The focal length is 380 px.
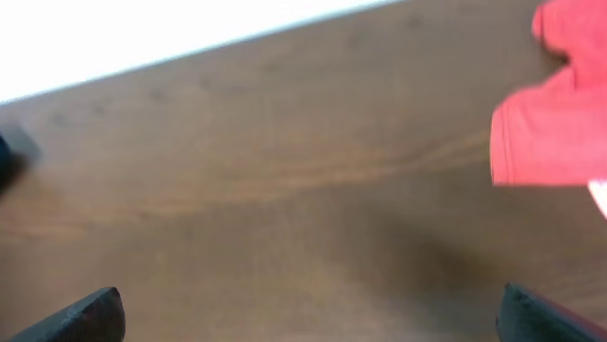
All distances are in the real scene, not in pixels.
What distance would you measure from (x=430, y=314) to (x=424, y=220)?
3.53 inches

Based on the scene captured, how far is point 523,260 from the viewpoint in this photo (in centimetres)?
31.9

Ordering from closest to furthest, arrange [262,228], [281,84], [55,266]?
[262,228] → [55,266] → [281,84]

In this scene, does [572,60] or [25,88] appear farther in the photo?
[25,88]

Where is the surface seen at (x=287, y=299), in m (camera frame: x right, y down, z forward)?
(-0.015, 0.120, 0.355)

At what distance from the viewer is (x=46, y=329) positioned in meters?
0.07

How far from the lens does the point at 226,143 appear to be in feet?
1.66

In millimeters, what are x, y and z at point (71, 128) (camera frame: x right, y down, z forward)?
(-381, -69, 627)

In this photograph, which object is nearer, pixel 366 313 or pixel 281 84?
pixel 366 313

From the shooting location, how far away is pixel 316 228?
0.39m

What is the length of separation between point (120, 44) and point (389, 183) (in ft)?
1.78

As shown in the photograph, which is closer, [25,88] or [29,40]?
[29,40]

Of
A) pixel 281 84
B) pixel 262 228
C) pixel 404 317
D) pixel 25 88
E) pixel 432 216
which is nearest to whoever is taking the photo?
pixel 404 317

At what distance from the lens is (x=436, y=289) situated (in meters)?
0.32

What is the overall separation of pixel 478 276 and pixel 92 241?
433mm

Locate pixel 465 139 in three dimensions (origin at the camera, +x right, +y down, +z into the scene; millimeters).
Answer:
(174, -34, 408)

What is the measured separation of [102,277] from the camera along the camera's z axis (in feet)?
1.40

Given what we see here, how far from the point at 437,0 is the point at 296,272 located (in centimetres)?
45.8

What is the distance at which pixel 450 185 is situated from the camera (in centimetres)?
38.0

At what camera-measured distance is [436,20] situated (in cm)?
54.3

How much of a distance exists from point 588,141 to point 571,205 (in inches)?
2.57

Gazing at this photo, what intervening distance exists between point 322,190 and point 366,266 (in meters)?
0.10

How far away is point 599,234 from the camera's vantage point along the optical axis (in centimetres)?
31.5
